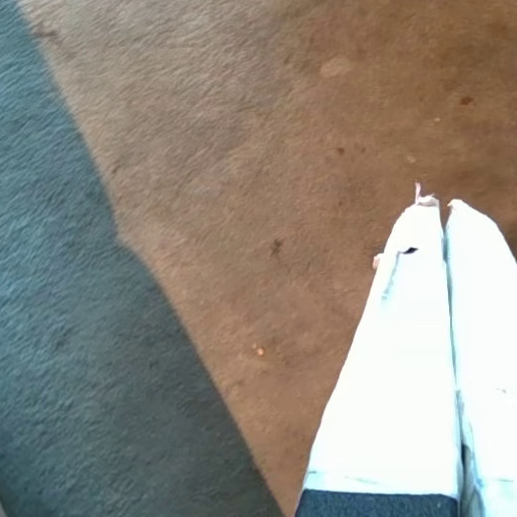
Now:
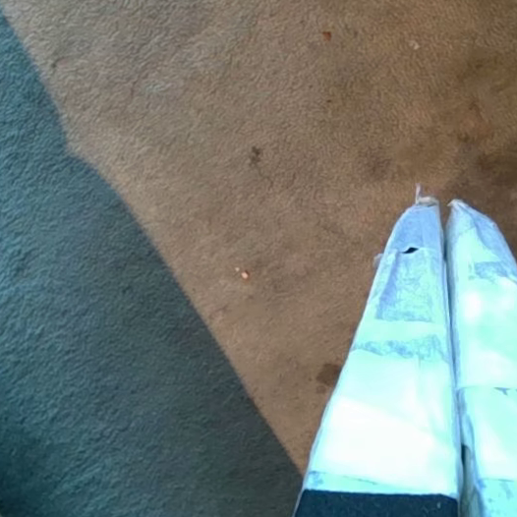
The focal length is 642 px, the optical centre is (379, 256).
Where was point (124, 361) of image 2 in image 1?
[144, 431]
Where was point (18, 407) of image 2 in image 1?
[38, 477]
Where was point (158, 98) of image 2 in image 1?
[198, 199]
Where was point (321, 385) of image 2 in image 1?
hidden
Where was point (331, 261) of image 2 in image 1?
[337, 339]
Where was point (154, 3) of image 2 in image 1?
[202, 124]
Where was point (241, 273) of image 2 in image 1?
[257, 350]
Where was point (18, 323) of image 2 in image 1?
[51, 395]
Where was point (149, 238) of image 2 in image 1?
[179, 317]
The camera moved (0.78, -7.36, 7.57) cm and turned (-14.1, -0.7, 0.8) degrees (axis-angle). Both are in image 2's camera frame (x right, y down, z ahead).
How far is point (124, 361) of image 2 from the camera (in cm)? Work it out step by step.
Same point in image 1: (144, 431)
Lens distortion: small
With the camera's turn undone = (144, 431) rotated by (14.1, 0.7, -0.8) degrees = (162, 272)
Disparity in y = 272 - 361 = -89 px
Pixels from centre = 272 - 256 = 16 px
Depth = (focal length * move down - pixels from centre * move ahead) / disparity = (642 * (-7.36) - 16 * 7.57) / (-89) = (-4725.12 - 121.12) / (-89) = -4846.24 / (-89) = 54.5 cm
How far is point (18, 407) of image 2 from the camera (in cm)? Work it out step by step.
Same point in image 1: (38, 477)
Lens distortion: small
With the camera's turn undone = (38, 477) rotated by (14.1, 0.7, -0.8) degrees = (67, 315)
Disparity in y = 315 - 407 = -92 px
Pixels from centre = 315 - 256 = 59 px
Depth = (focal length * move down - pixels from centre * move ahead) / disparity = (642 * (-7.36) - 59 * 7.57) / (-92) = (-4725.12 - 446.63) / (-92) = -5171.75 / (-92) = 56.2 cm
